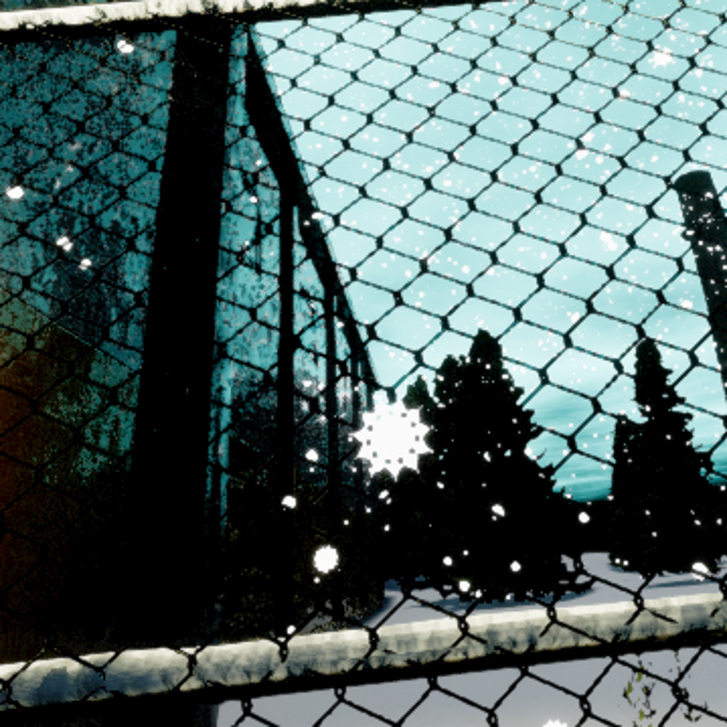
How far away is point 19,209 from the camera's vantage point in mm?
8479

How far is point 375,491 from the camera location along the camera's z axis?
167ft

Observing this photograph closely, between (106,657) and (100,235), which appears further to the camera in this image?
(100,235)

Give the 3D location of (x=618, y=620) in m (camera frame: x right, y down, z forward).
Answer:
(0.45, 0.44, 1.19)

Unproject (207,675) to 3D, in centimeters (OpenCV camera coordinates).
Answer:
(-25, 51, 124)

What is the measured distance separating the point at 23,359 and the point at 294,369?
46.2 ft

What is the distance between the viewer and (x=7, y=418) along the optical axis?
8301 millimetres

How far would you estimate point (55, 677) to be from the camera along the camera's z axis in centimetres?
128

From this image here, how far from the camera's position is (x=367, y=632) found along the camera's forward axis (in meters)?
1.28

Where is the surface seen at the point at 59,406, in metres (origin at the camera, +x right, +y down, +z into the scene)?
(-3.99, 0.44, 9.40)

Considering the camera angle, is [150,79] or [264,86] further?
[264,86]

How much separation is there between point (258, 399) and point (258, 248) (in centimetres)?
481

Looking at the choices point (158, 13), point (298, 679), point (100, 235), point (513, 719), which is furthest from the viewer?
point (100, 235)

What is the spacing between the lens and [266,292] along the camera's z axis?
21.3 metres

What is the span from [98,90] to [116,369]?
455 cm

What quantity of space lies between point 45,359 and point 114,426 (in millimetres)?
2125

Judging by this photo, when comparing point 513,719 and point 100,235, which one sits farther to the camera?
point 100,235

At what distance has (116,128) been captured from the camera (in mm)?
11117

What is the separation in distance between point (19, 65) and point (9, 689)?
9279 mm

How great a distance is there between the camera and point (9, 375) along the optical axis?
833 centimetres

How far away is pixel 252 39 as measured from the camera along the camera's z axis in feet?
55.4

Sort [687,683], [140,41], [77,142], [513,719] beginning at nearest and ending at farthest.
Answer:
1. [513,719]
2. [687,683]
3. [77,142]
4. [140,41]

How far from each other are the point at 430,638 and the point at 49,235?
30.6 feet
